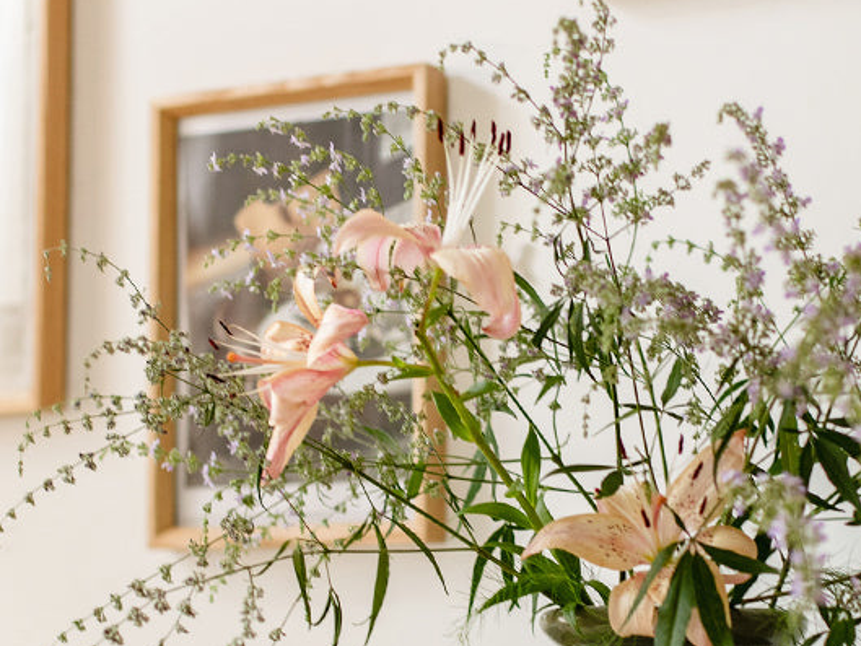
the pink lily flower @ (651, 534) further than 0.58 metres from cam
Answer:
yes
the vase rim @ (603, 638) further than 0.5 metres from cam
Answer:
yes
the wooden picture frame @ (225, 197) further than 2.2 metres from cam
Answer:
no
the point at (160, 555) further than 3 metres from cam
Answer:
no
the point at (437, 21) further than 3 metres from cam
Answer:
no
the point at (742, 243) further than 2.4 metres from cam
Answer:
no
